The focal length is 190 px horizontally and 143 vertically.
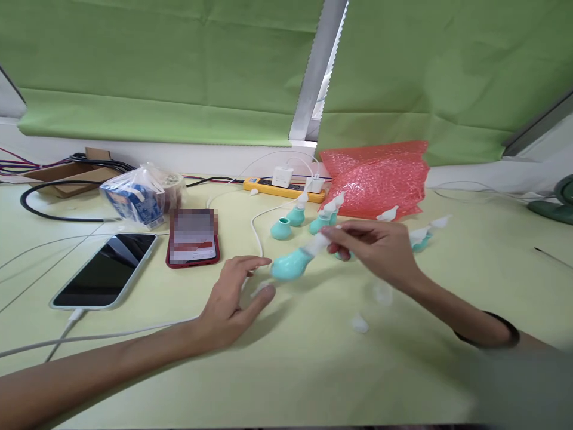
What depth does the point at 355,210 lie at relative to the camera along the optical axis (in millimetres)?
459

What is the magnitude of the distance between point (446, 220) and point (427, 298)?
227mm

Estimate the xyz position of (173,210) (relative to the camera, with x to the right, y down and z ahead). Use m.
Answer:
(-0.213, -0.010, 0.329)

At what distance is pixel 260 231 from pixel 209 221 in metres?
0.103

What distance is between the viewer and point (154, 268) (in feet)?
0.844

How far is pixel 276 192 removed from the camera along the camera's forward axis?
50.2 centimetres

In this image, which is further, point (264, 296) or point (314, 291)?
point (314, 291)

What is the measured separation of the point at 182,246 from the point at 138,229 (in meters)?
0.104

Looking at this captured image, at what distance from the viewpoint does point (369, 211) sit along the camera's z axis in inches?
17.97

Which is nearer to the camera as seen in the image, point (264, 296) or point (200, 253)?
point (264, 296)

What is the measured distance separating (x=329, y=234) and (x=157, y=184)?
0.936 feet

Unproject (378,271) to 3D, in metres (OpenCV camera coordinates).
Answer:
(0.080, 0.066, 0.182)

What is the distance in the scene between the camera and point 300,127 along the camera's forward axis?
1.837 ft

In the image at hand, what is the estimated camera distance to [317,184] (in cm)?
48.5

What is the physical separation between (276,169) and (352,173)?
6.90 inches

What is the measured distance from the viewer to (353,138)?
536 millimetres

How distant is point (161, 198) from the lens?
311 mm

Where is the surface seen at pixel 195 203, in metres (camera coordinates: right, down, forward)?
(-0.214, -0.037, 0.420)

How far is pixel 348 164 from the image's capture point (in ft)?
1.617

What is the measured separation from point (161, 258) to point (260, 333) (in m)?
0.198
